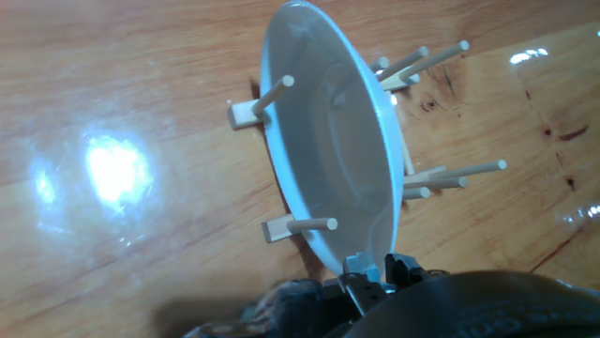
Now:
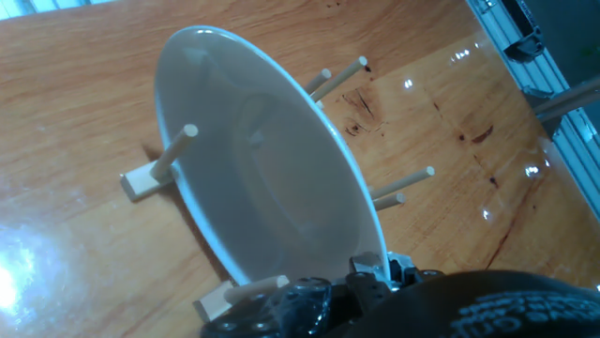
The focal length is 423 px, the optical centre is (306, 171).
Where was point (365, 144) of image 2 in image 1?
[437, 121]
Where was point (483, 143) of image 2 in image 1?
[570, 141]
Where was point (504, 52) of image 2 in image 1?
out of view
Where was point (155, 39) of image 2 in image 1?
out of view
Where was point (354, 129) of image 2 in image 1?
[430, 105]
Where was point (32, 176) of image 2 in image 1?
[137, 101]
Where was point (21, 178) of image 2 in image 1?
[128, 102]
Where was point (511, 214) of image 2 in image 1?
[581, 221]
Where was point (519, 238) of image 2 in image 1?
[583, 246]
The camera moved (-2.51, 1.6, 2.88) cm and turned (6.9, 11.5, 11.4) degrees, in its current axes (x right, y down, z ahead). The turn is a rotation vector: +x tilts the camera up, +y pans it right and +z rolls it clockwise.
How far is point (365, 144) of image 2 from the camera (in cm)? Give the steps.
Match in image 1: (437, 121)
Lens distortion: small
Corrected for the turn = (437, 121) rotated by (-6.9, -11.5, -11.4) degrees = (341, 157)
Shift in x = 341 - 365 = -24 px
Pixels from centre = 341 - 306 = 35 px
Depth = (focal length * move right - pixels from centre * move ahead) / shift = (423 * (-2.51) - 35 * 2.88) / (-24) = (-1061.73 - 100.8) / (-24) = -1162.53 / (-24) = 48.4 cm
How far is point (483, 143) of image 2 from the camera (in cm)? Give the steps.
Match in image 1: (570, 141)
Lens distortion: small
Corrected for the turn = (570, 141) rotated by (-6.9, -11.5, -11.4) degrees = (458, 154)
Shift in x = 458 - 483 = -25 px
Pixels from centre = 458 - 306 = 152 px
Depth = (focal length * move right - pixels from centre * move ahead) / shift = (423 * (-2.51) - 152 * 2.88) / (-25) = (-1061.73 - 437.76) / (-25) = -1499.49 / (-25) = 60.0 cm
